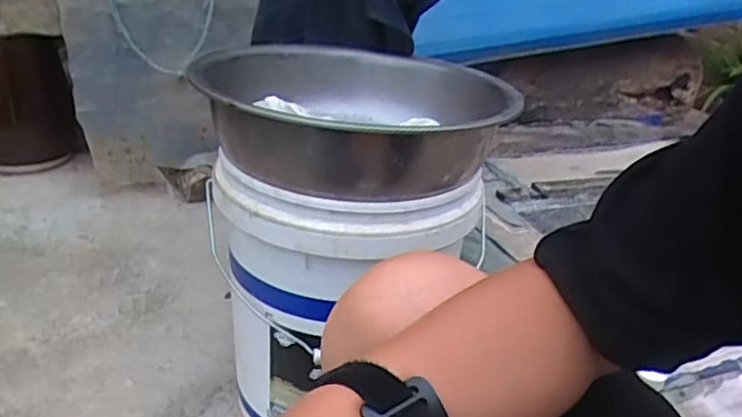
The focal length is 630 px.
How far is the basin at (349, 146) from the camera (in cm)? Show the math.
Edges: (187, 73), (523, 110)
Actual size ≈ 39.8 cm
Size in the image = sqrt((523 - 187)^2 + (110 - 73)^2) = 338 px
Distance from the camera = focal length * actual size / size in the image = 630 * 39.8 / 338 = 74.2 cm
